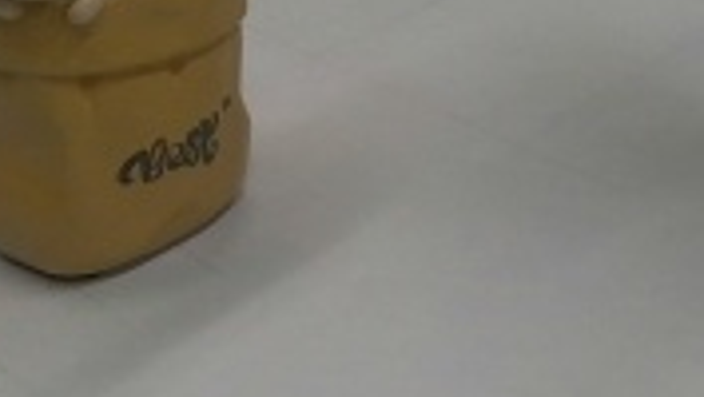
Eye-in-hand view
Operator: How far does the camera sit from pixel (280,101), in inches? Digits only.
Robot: 12.6
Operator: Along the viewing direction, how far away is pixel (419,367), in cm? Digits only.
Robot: 21.3
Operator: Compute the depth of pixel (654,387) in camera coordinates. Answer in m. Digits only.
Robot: 0.213
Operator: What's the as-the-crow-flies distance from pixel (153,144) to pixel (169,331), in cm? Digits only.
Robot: 4.7
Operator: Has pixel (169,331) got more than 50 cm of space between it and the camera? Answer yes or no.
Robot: no
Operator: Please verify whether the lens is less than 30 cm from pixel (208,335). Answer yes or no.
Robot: yes
